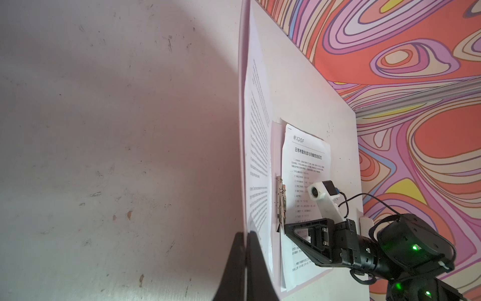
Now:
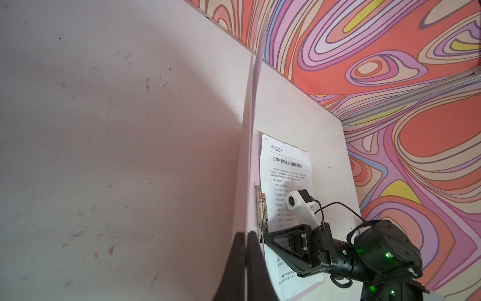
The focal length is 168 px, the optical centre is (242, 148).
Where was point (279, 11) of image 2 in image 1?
out of view
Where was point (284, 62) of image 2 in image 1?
[308, 41]
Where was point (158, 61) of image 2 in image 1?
[182, 18]
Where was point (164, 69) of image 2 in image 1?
[188, 29]
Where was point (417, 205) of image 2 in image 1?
[422, 205]
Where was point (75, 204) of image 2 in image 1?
[94, 162]
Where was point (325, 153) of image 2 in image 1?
[337, 143]
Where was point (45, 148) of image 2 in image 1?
[62, 98]
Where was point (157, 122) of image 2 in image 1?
[179, 86]
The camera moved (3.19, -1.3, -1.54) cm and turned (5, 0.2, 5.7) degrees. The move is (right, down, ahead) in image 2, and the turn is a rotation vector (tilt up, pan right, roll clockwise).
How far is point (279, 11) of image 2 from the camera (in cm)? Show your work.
In image 1: out of view, so can't triangulate
Estimated depth ≈ 40.1 cm
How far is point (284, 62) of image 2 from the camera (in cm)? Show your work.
In image 1: (308, 41)
Lens distortion: small, but non-square pixels can throw off triangulation
Estimated depth ≈ 53.3 cm
